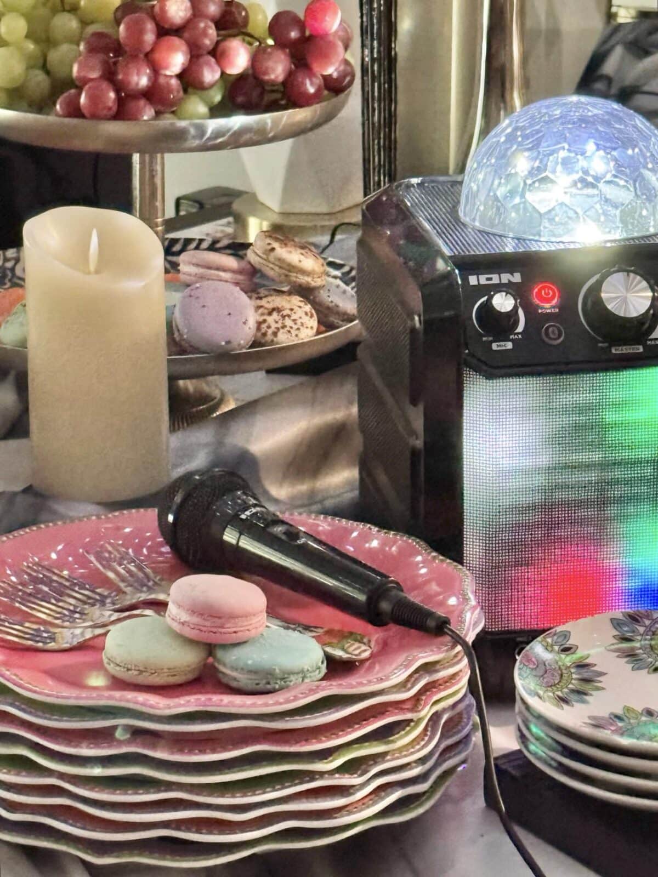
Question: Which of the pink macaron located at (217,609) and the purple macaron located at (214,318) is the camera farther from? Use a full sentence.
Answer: When the pink macaron located at (217,609) and the purple macaron located at (214,318) are compared by camera distance, the farther is the purple macaron.

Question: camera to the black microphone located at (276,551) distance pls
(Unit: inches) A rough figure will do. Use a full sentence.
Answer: The camera is separated from the black microphone located at (276,551) by 36 in.

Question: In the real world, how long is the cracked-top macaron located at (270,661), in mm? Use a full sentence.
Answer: Physically, the cracked-top macaron located at (270,661) is about 46 mm in length.

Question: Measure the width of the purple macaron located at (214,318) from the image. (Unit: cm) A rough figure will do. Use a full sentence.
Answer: In reality, the purple macaron located at (214,318) is 5 cm wide.

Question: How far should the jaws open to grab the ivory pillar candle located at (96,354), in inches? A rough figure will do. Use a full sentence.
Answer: A gripper closing on the ivory pillar candle located at (96,354) needs an opening of about 3 in.

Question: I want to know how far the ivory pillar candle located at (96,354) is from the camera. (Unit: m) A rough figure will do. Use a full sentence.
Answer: In this image, the depth of the ivory pillar candle located at (96,354) is roughly 1.06 m.

